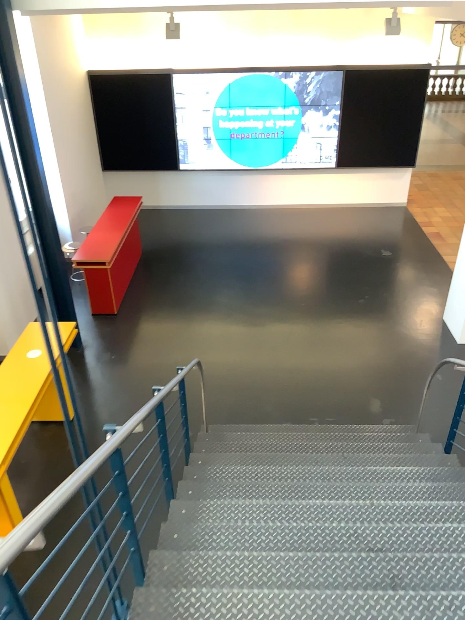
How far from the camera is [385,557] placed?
2.55 meters

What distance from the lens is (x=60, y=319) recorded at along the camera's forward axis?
5.28ft

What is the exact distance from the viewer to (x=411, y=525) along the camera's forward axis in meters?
2.89

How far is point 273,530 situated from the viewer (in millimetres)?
2840

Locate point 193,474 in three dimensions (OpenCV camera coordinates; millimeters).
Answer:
(-273, 1241, 3736)

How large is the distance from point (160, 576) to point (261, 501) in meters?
1.06

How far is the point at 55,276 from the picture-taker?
1571mm

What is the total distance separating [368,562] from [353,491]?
0.91 meters

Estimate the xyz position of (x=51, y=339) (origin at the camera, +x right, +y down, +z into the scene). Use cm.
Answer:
(-57, 11, 163)

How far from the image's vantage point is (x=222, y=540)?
272 cm

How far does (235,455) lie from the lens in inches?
165

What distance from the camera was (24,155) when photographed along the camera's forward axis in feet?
4.61

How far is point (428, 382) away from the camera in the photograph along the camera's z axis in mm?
4664

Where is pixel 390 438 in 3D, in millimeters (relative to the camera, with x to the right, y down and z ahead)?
(1420, 1211, 4625)
